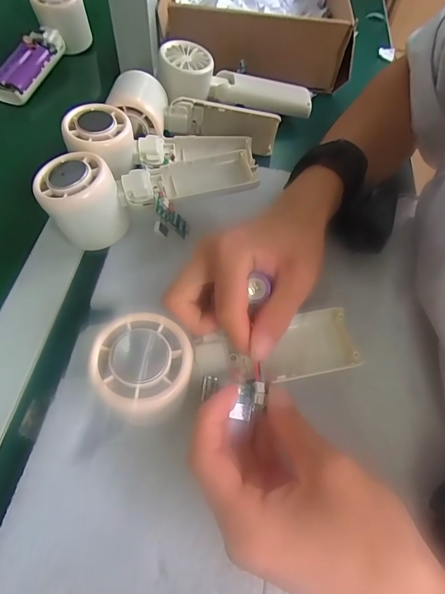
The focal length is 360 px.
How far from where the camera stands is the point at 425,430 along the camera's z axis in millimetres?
235

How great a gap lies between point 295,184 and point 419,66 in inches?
5.59

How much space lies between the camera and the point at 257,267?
21.2cm

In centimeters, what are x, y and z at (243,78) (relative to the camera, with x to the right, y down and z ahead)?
(2.3, -23.2, 38.6)

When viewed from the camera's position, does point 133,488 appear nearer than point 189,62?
Yes

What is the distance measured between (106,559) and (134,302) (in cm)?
16.3

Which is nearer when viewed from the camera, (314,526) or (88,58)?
(314,526)

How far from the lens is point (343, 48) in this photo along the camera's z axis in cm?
40.1

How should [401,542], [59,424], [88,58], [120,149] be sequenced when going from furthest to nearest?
1. [88,58]
2. [120,149]
3. [59,424]
4. [401,542]

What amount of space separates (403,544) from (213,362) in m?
0.128

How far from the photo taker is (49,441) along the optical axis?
0.704 ft

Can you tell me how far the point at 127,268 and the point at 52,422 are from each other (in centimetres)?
11.8

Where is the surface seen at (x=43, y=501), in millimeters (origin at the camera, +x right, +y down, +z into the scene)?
(-100, 115, 198)

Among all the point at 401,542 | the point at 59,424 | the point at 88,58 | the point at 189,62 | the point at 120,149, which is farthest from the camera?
the point at 88,58

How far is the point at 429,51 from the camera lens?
0.286 metres

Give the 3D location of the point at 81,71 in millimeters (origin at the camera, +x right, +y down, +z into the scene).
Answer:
(-180, -288, 467)

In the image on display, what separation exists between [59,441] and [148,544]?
0.080 meters

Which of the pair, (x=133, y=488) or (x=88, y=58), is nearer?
(x=133, y=488)

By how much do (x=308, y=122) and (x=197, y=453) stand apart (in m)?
0.380

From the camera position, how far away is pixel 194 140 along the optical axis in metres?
0.344

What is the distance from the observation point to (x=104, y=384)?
18.5cm

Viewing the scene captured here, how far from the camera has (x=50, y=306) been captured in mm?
267

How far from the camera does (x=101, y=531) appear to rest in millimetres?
193
